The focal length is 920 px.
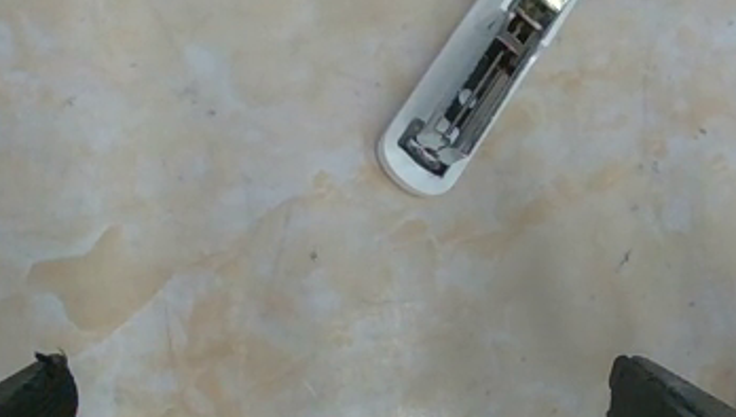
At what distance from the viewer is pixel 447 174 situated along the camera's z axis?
1.041ft

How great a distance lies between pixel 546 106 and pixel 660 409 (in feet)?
0.756

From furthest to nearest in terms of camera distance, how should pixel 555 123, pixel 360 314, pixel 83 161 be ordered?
pixel 555 123 > pixel 360 314 > pixel 83 161

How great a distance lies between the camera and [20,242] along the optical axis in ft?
0.893

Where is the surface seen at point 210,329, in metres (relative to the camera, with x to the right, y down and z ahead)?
(-0.050, 0.039, 0.288)

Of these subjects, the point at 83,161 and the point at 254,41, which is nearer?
the point at 83,161

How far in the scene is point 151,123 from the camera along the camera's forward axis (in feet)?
0.959

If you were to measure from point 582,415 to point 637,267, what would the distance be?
6.1 cm

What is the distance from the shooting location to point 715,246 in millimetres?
361

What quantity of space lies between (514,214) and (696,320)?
8.6 cm

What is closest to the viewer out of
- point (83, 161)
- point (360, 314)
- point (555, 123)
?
point (83, 161)

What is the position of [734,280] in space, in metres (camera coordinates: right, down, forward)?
(0.144, 0.029, 0.362)

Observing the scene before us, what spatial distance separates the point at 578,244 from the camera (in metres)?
0.340

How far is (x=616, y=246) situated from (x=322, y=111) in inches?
4.84

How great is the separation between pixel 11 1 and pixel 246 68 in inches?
2.98

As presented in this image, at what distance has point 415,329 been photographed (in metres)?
0.312

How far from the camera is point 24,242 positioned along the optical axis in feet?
0.896

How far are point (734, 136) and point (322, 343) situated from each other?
0.193m

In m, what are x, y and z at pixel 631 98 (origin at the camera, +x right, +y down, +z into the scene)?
(0.101, -0.042, 0.358)

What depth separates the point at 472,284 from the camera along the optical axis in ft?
1.057

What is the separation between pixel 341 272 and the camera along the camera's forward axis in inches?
12.05
